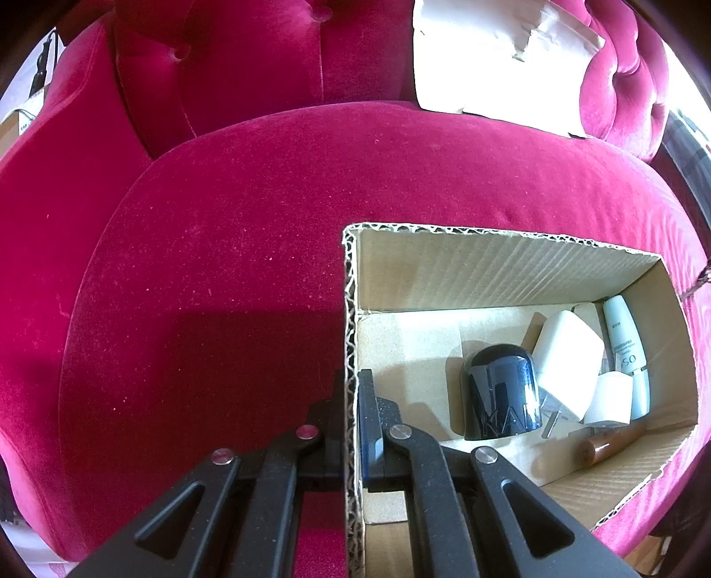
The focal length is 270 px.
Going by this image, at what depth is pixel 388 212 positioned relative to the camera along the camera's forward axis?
8.64 inches

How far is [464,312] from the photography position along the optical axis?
0.161m

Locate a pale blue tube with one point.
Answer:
[625, 343]

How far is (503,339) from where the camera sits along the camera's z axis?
0.154m

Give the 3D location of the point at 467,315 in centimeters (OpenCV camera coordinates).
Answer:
(7.1, 1.0, 16.0)

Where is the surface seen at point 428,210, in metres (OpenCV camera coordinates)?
(0.063, -0.075, 0.217)

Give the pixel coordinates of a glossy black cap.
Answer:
[500, 391]

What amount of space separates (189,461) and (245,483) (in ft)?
0.489

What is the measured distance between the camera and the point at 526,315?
15.6 centimetres

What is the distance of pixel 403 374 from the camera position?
150 mm

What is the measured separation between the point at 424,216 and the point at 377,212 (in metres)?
0.040

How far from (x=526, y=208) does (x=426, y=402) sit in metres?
0.200

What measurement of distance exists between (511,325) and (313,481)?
0.493 ft

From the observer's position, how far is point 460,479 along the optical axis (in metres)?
0.062

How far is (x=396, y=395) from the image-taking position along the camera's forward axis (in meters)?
0.147

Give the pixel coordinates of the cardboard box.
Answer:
(489, 267)

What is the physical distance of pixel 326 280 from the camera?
0.200m
